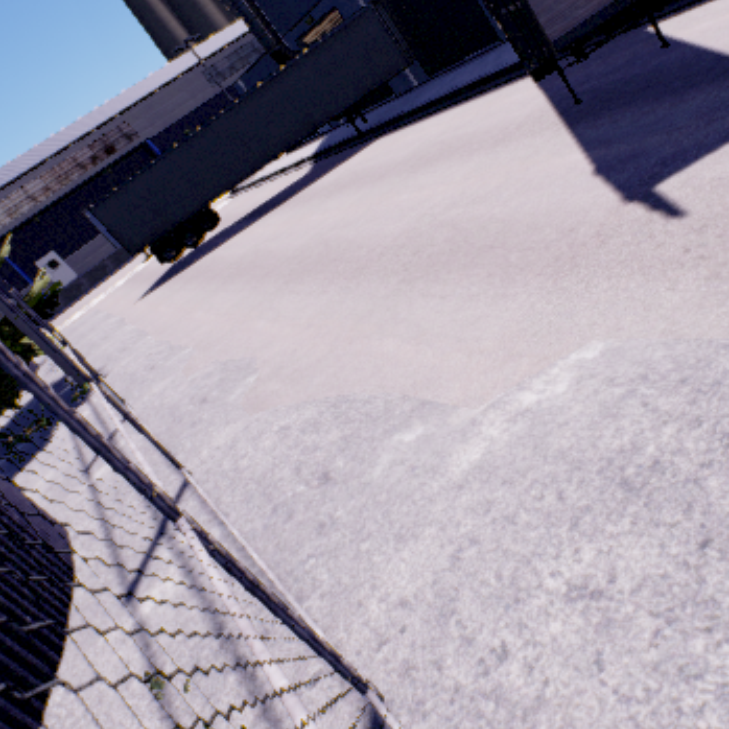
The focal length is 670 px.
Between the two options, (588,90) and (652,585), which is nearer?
(652,585)

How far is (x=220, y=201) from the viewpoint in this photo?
1744 inches

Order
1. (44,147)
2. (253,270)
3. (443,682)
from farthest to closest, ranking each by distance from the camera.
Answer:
1. (44,147)
2. (253,270)
3. (443,682)

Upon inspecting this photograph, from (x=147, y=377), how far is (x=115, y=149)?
143 feet

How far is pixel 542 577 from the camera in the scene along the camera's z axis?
3633mm

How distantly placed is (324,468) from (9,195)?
5108 cm

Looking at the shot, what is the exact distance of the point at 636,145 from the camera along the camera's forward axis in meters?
7.49

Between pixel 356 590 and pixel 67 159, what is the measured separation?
175ft

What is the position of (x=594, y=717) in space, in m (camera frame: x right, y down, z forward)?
(0.98, 1.45, 2.92)

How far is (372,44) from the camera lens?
22.4m

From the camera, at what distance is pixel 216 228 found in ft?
102

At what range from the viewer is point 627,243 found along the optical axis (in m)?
5.86

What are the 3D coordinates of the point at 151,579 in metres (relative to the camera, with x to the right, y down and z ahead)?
(-1.85, 1.87, 6.82)

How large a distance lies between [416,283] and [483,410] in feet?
12.3

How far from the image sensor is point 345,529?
5260mm

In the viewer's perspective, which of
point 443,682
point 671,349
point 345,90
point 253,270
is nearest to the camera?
point 443,682

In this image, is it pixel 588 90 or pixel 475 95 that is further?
pixel 475 95

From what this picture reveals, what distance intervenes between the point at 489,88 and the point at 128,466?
52.9ft

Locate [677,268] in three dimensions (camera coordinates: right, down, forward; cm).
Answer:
(254, -77, 503)

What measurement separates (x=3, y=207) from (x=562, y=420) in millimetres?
53242

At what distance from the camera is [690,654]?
9.17 ft

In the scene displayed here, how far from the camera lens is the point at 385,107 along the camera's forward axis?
26560 mm
